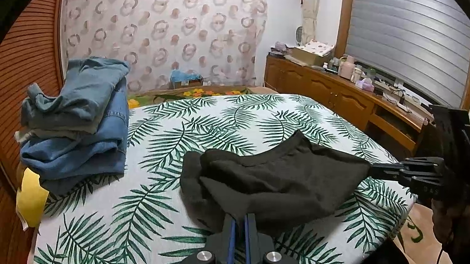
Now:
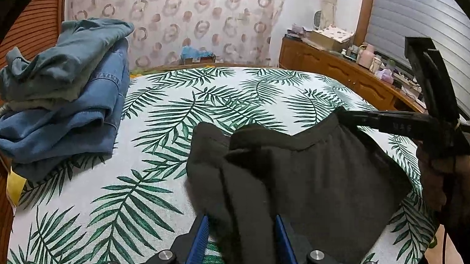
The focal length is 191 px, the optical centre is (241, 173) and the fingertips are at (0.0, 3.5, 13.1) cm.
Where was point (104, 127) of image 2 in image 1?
[117, 153]
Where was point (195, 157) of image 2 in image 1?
[186, 174]
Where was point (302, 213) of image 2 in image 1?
[268, 213]
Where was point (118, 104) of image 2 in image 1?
[125, 135]
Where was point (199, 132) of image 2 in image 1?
[188, 157]
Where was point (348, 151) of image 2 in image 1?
[304, 164]
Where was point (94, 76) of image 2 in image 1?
[106, 114]
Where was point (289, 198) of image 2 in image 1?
[256, 202]
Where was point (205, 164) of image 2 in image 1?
[193, 179]
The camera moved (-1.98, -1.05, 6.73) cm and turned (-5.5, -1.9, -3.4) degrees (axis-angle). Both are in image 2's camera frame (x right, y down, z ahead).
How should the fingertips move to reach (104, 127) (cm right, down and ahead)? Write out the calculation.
Match in image 1: (117, 153)
Lens distortion: too large to triangulate
Depth by eye ~ 15.3 cm
Right of the camera ~ -14.0 cm
Down from the camera ~ -4.7 cm
From the fingertips = (right, down, depth) - fingertips = (-14.0, -4.7, 15.3) - (0.0, 3.5, 13.1) = (-14.0, -8.2, 2.2) cm
Between the fingers? no
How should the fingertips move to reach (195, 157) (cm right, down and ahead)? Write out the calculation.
Match in image 1: (186, 174)
Lens distortion: small
Corrected for the turn = (186, 174) rotated by (5.5, 1.9, 3.4) degrees = (193, 153)
Parallax in y = 153 - 157 = -4 px, too small to triangulate
Depth by eye ~ 14.9 cm
Right of the camera = (x - centre x) * depth / focal length = (195 - 241) * 14.9 / 191 = -3.6 cm
Down from the camera = (y - centre y) * depth / focal length = (157 - 173) * 14.9 / 191 = -1.2 cm
From the fingertips = (right, down, depth) - fingertips = (-3.6, -1.2, 14.9) - (0.0, 3.5, 13.1) = (-3.6, -4.7, 1.8) cm
Between the fingers? no
